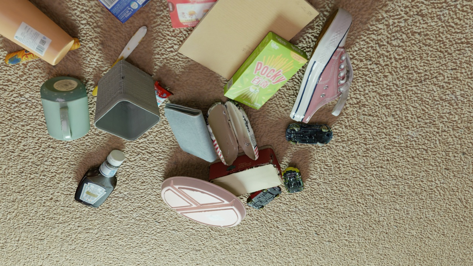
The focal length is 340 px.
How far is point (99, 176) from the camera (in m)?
0.820
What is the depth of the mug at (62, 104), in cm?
66.6
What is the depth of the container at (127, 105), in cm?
63.8
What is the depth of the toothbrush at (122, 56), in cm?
65.3
